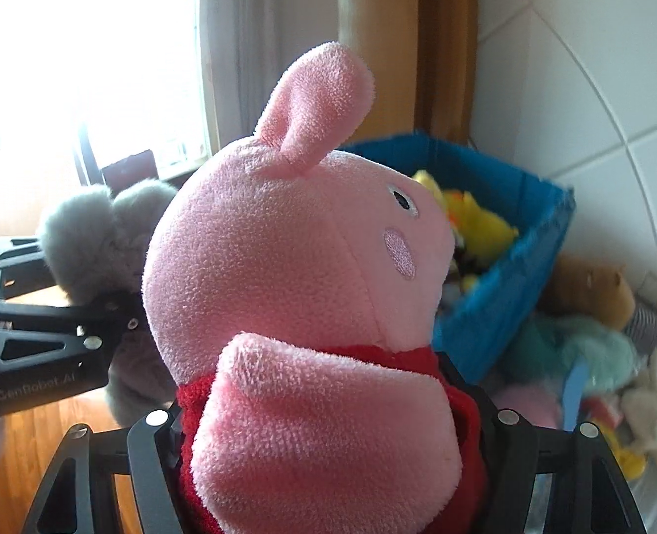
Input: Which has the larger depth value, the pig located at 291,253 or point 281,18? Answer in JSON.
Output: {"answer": "point 281,18"}
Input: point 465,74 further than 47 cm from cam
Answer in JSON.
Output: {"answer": true}
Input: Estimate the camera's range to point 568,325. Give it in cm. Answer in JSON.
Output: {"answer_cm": 39.3}
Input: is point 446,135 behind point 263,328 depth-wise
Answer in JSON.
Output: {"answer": true}
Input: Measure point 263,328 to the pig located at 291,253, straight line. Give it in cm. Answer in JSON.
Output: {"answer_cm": 1.9}
